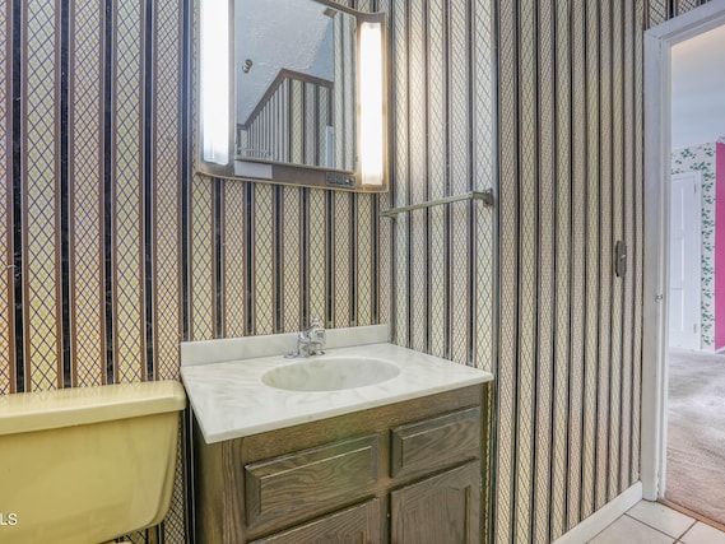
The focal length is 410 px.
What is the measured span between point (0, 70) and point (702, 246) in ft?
19.0

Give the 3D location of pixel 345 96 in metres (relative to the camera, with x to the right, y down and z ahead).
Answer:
(-0.06, -0.65, 1.52)

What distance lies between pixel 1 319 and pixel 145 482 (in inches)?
21.8

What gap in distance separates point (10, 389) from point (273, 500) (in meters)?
0.77

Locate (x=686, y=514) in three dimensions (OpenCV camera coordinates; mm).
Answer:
(1313, 982, 1677)

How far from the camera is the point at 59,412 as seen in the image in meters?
0.90

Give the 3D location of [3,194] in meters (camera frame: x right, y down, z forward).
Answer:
(-0.92, -0.20, 1.03)

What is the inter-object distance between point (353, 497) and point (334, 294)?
718 mm

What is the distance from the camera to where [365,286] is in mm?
1573

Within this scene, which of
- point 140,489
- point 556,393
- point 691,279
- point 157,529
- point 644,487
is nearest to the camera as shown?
point 140,489

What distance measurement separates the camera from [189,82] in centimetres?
126

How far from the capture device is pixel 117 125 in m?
1.16

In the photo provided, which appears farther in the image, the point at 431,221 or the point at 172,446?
the point at 431,221

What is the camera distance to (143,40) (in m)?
1.20

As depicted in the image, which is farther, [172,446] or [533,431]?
[533,431]

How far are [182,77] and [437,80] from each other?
2.70ft

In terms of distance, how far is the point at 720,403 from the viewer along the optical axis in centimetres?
289

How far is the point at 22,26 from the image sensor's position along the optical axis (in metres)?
1.05

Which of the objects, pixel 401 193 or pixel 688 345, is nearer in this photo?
pixel 401 193

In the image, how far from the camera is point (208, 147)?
125 centimetres

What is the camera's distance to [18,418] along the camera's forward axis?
0.87 meters

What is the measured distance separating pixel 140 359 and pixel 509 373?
1.10 m

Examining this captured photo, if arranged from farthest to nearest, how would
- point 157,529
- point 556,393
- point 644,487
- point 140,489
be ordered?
point 644,487
point 556,393
point 157,529
point 140,489
